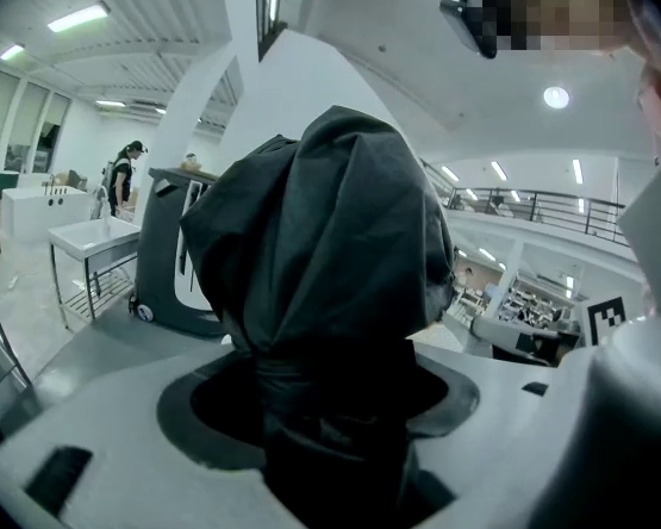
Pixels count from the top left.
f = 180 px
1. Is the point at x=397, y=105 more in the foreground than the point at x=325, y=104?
No
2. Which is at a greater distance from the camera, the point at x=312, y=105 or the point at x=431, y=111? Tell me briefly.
The point at x=431, y=111 is further.
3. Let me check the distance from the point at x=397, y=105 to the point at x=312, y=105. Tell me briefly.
approx 4.83 m
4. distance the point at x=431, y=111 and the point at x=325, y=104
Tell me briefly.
About 4.79 m.
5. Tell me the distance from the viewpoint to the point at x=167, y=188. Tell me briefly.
0.73 m.
